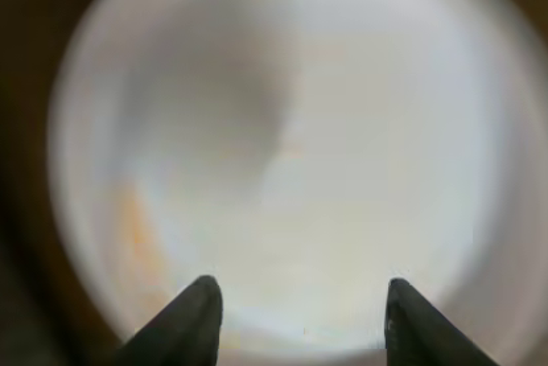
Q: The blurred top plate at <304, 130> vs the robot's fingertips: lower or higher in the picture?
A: higher
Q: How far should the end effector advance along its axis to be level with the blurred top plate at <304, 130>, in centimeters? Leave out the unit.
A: 8.0
